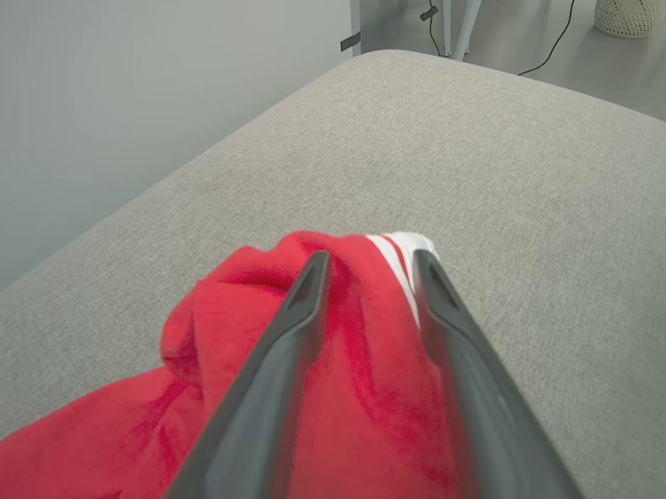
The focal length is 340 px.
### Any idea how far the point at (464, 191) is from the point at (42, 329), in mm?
~313 millimetres

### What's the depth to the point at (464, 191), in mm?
~269 millimetres

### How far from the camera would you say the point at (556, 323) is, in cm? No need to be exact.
~20 centimetres

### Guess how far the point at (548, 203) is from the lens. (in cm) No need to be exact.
~26 centimetres

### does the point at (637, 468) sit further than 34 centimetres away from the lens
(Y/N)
N

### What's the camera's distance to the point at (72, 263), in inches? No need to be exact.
~10 inches

